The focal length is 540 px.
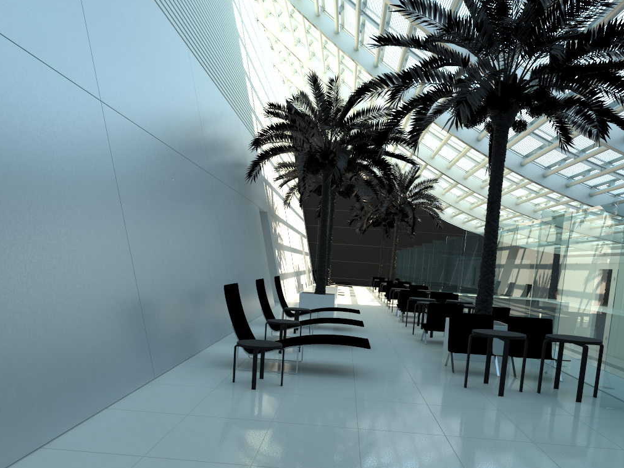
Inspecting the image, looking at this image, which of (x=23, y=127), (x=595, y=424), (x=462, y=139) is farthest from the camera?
(x=462, y=139)

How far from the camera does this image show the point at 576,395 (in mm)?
6897

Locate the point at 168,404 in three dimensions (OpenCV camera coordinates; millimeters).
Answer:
(-1475, 1721, 5293)

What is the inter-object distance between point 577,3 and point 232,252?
7800 mm

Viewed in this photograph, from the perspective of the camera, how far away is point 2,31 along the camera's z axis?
4.81 metres

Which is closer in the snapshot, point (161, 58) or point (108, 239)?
point (108, 239)

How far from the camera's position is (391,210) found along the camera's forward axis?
96.7 ft

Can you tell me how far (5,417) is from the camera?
11.8 ft

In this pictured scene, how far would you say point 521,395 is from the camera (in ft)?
22.0

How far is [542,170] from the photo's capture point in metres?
21.2

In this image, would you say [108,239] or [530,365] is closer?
[108,239]

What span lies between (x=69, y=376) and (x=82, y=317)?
64 centimetres

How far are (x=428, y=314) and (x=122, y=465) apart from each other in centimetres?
823

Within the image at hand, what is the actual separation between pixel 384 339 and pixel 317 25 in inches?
582

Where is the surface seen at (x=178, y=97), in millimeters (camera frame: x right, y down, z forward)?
(-2373, -2378, 10203)

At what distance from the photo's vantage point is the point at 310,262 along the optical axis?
39006mm

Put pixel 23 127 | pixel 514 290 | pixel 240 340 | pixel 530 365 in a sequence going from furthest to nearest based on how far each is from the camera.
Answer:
1. pixel 514 290
2. pixel 530 365
3. pixel 240 340
4. pixel 23 127

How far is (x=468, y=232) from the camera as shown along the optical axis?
14901mm

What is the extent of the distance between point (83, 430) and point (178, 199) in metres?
5.04

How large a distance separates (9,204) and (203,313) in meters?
5.05

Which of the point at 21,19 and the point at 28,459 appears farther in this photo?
the point at 21,19

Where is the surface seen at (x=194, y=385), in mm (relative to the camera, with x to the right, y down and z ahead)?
(-1395, 1770, 6147)

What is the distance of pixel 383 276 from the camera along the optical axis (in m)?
40.0
